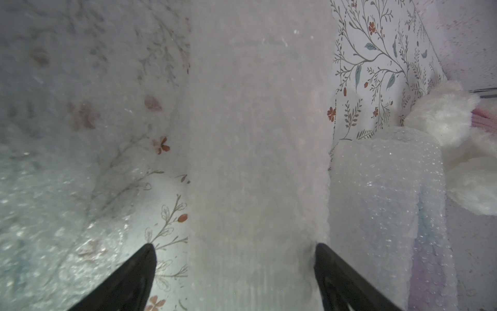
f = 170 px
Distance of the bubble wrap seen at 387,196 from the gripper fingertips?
Roughly 16.1 cm
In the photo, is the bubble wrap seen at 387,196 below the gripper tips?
No
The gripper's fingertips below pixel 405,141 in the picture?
Yes
